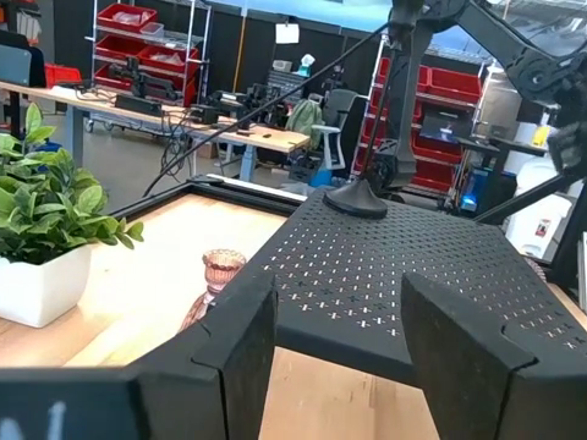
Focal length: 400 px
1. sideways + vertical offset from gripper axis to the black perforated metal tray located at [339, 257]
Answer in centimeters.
Right: 1 cm; down: 6 cm.
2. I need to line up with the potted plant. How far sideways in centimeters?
Left: 22 cm.
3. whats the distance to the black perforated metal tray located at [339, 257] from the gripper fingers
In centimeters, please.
17 cm.
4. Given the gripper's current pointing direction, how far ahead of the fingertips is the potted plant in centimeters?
18 cm.
